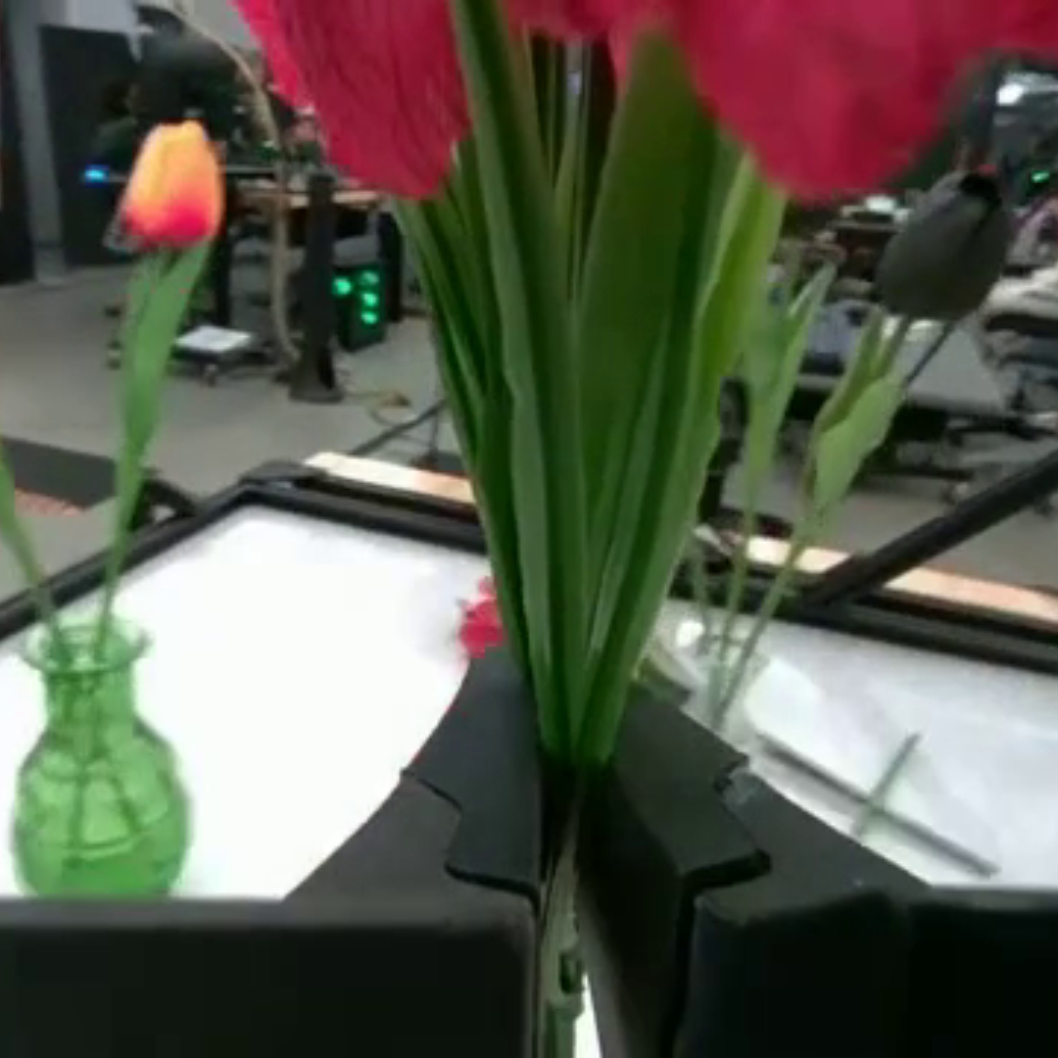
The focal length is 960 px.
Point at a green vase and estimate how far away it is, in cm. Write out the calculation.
Pixel: (101, 803)
Opposite edges: (27, 759), (174, 759)
Apparent span = 174 - 27 = 147 px
Real span: about 5.8 cm
Depth = focal length * real span / apparent span = 960 * 5.8 / 147 = 37.9 cm
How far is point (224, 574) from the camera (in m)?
0.76
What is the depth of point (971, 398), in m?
1.23
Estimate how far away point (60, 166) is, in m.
5.77
